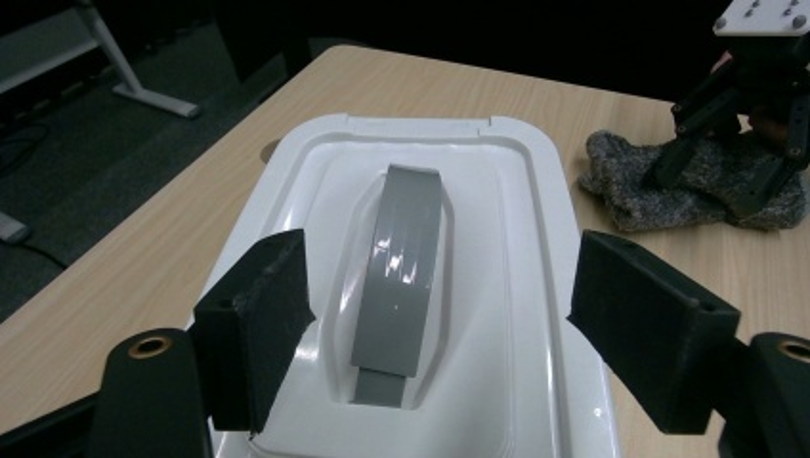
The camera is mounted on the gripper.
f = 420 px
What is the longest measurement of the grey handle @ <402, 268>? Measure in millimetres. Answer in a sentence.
The actual length of the grey handle @ <402, 268> is close to 97 mm.
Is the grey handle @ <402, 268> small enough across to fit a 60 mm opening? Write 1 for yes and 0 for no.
1
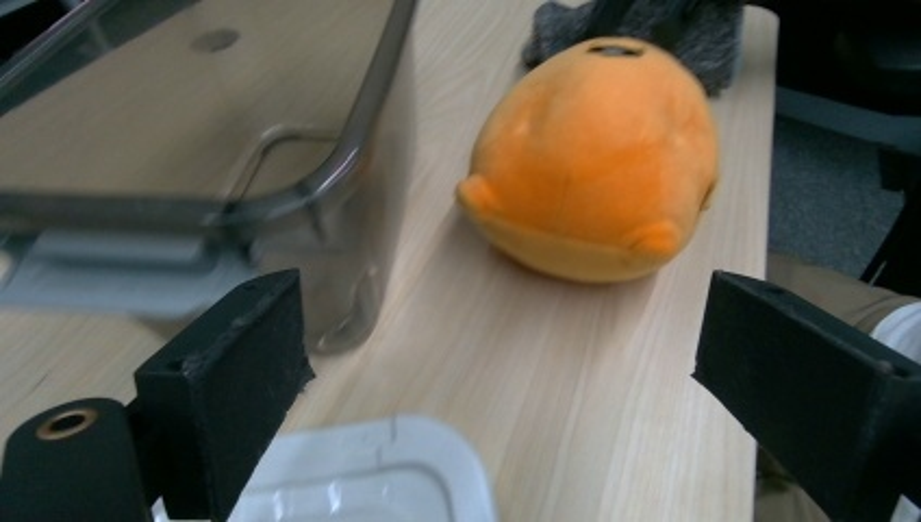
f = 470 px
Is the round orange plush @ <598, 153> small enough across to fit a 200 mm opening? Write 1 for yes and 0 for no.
1
